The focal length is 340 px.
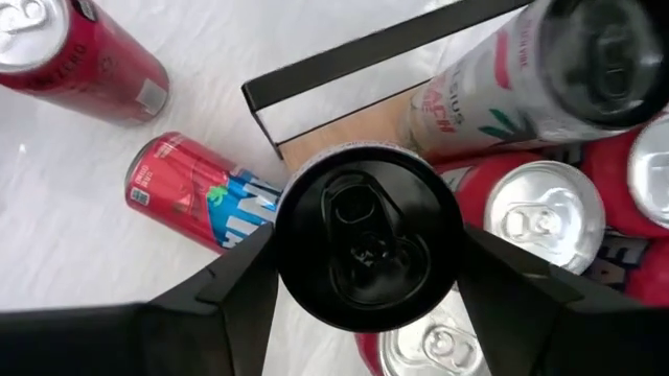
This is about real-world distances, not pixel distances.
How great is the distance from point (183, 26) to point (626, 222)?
341 millimetres

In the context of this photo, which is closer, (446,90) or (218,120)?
(446,90)

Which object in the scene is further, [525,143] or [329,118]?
[329,118]

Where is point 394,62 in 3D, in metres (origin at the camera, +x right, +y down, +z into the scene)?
(0.058, -0.118, 0.313)

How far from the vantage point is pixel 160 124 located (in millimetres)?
292

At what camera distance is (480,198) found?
14.7 cm

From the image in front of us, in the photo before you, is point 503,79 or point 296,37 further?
point 296,37

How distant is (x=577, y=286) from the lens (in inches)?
2.55

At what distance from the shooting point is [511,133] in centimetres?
14.0

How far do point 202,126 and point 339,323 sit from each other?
246mm

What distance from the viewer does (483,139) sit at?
0.160m

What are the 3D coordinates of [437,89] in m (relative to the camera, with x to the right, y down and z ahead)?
(0.059, -0.056, 0.189)

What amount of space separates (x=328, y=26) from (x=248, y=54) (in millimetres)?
77

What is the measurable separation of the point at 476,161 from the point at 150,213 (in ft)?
0.695

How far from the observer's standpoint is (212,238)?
0.235 metres

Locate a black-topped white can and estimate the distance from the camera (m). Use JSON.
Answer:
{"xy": [368, 239], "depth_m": 0.098}

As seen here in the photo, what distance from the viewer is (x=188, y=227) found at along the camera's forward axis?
0.234 metres

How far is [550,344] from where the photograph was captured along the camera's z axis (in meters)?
0.063
